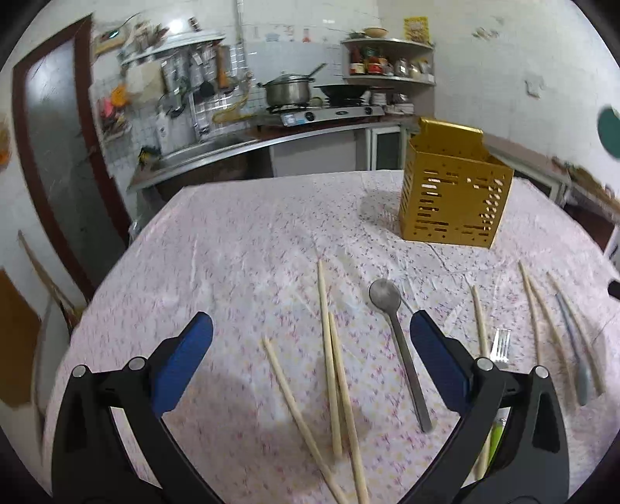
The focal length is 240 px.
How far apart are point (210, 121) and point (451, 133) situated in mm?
1326

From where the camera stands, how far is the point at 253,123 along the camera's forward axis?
131.1cm

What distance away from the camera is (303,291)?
264 mm

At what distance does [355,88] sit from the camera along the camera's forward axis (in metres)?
1.214

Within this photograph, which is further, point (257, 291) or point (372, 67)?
point (372, 67)

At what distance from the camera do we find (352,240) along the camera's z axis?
0.331 m

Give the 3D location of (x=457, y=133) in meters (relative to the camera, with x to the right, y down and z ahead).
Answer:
(0.227, -0.176, 0.285)

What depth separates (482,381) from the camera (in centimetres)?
5.3

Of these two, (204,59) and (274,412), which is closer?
(274,412)

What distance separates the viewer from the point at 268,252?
1.057ft

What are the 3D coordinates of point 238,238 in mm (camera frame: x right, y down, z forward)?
(-109, -15, 355)

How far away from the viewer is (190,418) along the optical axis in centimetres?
14.8

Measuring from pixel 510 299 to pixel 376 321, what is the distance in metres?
0.187

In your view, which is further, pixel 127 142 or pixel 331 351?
pixel 127 142

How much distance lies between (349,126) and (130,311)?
122.2cm

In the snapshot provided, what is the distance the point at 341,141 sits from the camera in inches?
48.40

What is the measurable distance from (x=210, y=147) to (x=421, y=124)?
1.008 meters

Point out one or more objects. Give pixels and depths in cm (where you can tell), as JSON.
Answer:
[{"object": "dark door", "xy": [50, 155]}, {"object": "sink", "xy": [193, 155]}, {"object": "metal spoon", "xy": [404, 349], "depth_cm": 19.5}, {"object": "yellow perforated utensil holder", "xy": [455, 194], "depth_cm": 27.5}, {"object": "fork", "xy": [500, 345], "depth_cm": 17.5}, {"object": "pot", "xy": [288, 91], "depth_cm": 104.2}]
